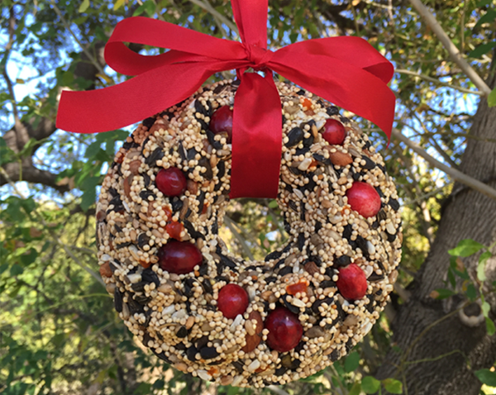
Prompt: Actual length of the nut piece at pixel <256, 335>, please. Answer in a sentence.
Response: My estimate is 23 millimeters.

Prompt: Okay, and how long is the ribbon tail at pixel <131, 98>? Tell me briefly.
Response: around 99 millimeters

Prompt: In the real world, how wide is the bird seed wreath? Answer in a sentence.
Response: That'd be about 170 millimeters.

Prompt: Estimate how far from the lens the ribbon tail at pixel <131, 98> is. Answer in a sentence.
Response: It's roughly 356 millimeters from the lens.

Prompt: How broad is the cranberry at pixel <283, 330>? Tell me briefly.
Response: 19 millimeters or so.

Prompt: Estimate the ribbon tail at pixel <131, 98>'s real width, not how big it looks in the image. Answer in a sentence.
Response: My estimate is 22 millimeters.

